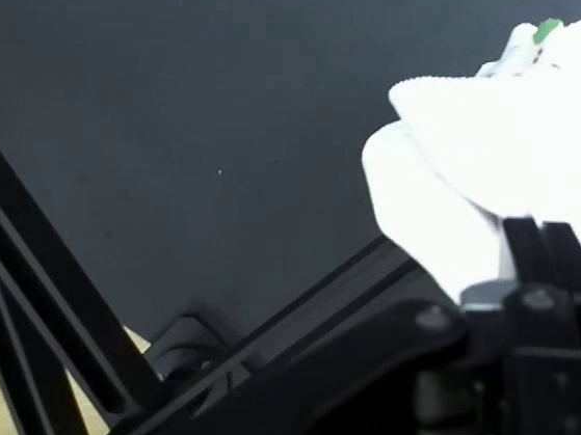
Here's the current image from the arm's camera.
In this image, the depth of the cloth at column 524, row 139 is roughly 17.6 centimetres.
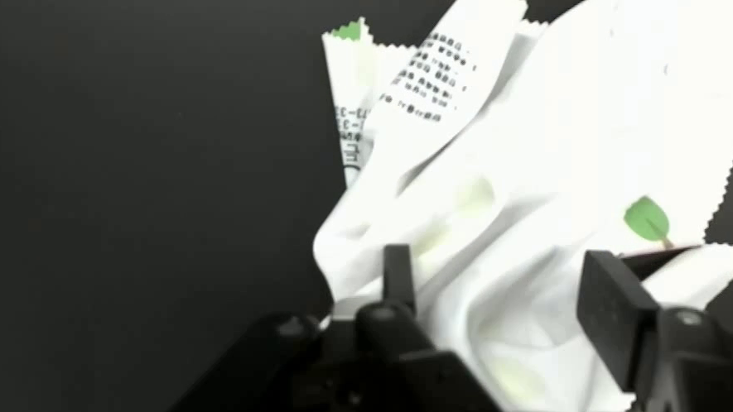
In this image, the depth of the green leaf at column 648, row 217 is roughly 20.0 centimetres.
